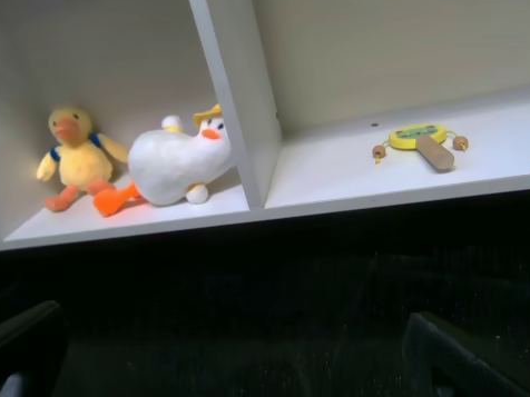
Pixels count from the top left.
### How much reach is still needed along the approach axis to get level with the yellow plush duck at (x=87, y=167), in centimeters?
Approximately 34.5 cm.

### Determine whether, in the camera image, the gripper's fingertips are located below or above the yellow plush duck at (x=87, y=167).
Below.

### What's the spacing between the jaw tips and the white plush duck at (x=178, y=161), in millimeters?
Approximately 263 mm.

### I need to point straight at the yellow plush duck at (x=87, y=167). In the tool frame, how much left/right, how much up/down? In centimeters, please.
19.8 cm to the left, then 10.6 cm down.

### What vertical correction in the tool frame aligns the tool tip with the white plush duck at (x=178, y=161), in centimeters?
5.8 cm down.

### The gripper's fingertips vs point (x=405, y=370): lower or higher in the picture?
Higher.

